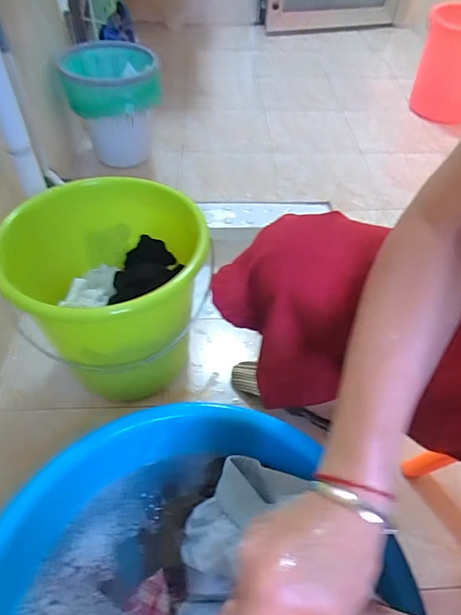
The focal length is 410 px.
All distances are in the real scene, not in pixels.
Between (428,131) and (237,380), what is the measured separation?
1193 mm

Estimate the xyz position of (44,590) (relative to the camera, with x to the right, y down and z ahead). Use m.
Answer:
(-0.231, 0.352, 0.503)

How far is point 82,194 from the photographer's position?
66.2cm

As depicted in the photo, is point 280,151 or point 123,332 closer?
point 123,332

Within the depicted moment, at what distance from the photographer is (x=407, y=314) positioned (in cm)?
28.6

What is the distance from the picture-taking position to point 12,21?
36.41 inches

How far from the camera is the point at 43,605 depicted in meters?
0.494

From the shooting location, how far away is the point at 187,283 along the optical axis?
56.3 centimetres

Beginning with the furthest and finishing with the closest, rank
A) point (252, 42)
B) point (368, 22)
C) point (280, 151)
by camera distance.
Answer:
point (368, 22)
point (252, 42)
point (280, 151)

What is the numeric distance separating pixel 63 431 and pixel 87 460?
0.213 m

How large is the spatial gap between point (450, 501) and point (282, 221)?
22.15 inches

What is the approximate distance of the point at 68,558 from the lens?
1.729ft

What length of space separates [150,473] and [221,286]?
1.088ft

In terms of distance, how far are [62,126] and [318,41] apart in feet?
4.422

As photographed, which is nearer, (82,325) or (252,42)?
(82,325)

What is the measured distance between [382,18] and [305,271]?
92.59 inches

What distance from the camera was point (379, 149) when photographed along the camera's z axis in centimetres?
136.2

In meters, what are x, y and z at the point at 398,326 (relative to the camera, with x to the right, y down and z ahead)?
(0.119, 0.013, 0.286)

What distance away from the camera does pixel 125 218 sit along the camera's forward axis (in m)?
0.742

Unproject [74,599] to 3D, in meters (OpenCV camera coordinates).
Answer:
(-0.193, 0.359, 0.499)

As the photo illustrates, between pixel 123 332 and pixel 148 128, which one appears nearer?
pixel 123 332

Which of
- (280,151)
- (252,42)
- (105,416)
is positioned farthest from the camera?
(252,42)

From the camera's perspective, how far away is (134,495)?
22.70 inches
